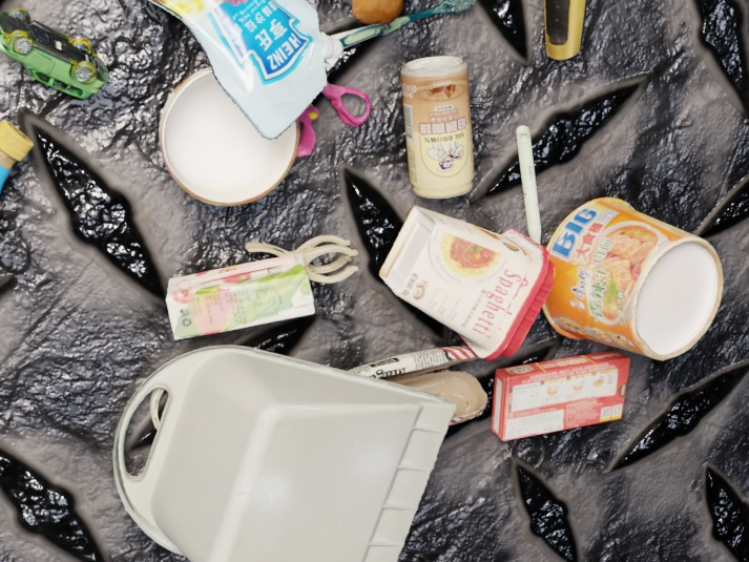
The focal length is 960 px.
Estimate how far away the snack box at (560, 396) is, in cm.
102.8
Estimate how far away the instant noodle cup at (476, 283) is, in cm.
89.0
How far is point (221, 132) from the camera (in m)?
0.755
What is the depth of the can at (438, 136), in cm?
85.3
